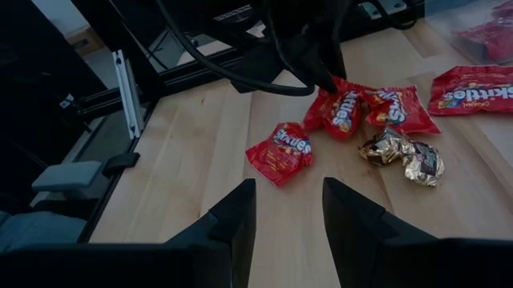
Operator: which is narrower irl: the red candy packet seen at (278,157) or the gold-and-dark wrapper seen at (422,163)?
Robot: the gold-and-dark wrapper
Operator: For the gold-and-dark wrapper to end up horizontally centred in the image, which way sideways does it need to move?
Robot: left
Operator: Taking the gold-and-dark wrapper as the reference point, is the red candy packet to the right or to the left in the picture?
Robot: left
